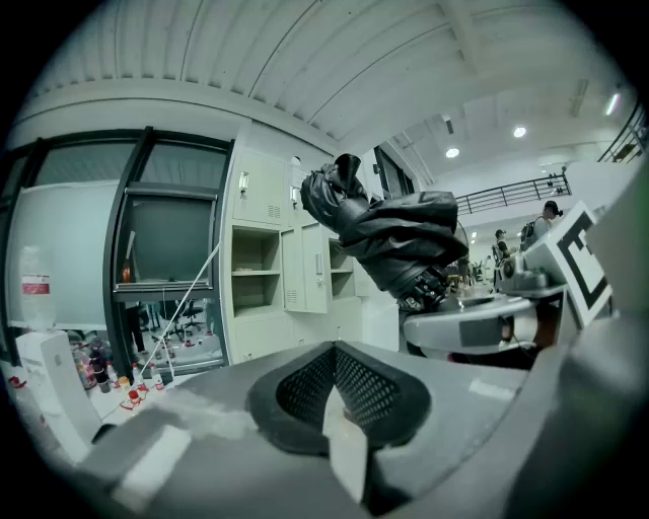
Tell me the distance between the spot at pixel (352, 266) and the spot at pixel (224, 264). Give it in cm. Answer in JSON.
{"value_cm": 88}
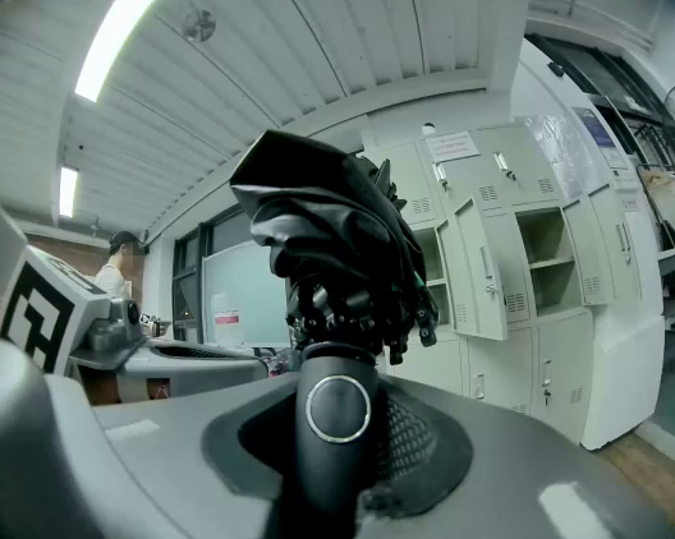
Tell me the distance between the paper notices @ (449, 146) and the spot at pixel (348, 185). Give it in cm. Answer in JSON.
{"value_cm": 95}
